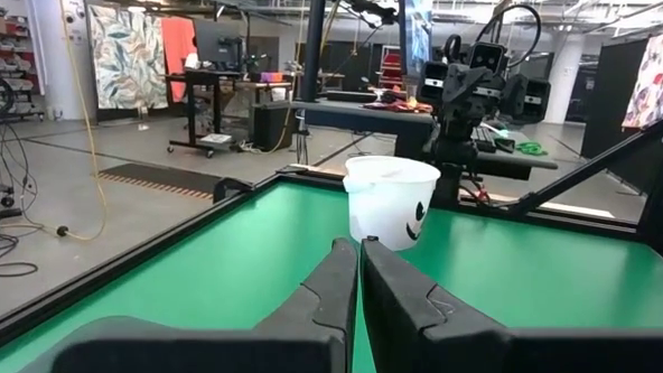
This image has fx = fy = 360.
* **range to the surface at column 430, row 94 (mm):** 554
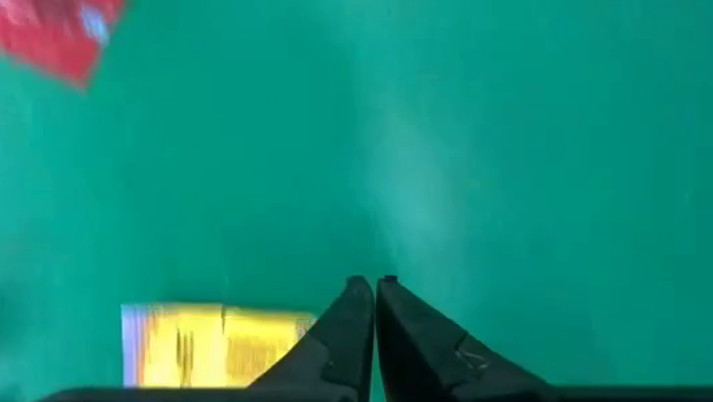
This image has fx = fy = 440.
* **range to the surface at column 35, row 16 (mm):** 164
